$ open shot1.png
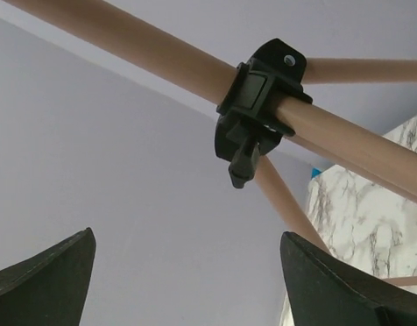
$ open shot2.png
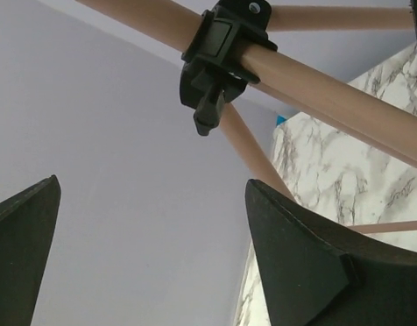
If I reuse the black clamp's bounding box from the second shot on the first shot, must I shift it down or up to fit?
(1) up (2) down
2
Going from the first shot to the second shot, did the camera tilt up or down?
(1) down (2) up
1
